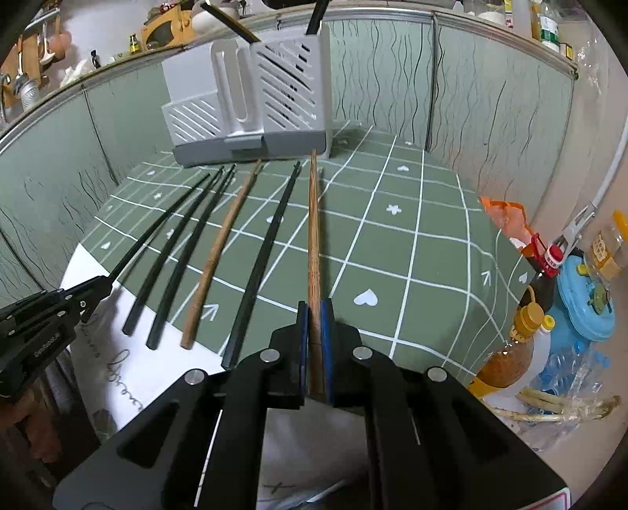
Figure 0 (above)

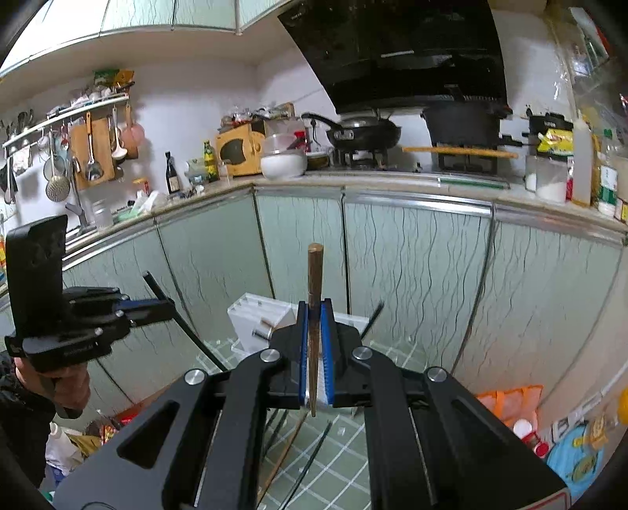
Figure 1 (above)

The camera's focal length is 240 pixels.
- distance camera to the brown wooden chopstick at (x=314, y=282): 11 centimeters
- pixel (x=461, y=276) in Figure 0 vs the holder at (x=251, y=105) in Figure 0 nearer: Pixel (x=461, y=276) in Figure 0
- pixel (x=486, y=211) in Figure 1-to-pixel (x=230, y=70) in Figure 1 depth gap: 81 centimeters
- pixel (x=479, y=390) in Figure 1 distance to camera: 59 centimeters
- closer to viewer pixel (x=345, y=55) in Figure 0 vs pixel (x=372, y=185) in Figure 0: Pixel (x=372, y=185) in Figure 0
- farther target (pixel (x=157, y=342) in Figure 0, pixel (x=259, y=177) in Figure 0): Pixel (x=259, y=177) in Figure 0
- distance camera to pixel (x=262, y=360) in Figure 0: 8 centimeters
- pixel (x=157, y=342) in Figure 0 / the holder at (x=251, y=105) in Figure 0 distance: 28 centimeters
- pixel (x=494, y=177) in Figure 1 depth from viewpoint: 57 centimeters
